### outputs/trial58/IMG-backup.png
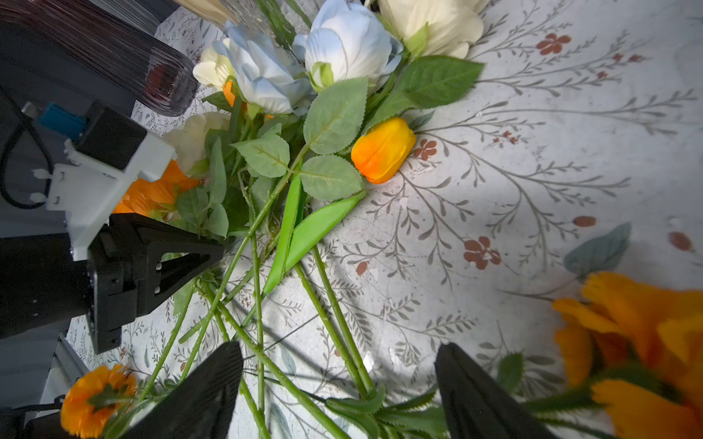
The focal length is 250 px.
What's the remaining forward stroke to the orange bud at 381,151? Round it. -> 10 cm
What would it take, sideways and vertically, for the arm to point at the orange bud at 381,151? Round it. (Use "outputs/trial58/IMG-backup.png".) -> right: 3 cm, up: 5 cm
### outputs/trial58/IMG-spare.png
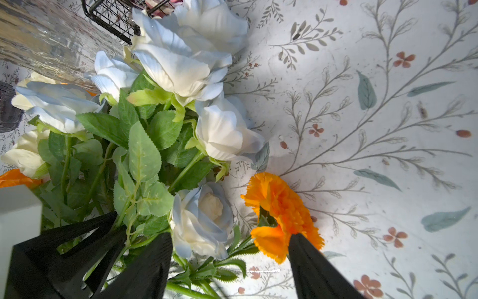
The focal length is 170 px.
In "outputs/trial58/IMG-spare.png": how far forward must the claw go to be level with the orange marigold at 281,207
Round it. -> 4 cm
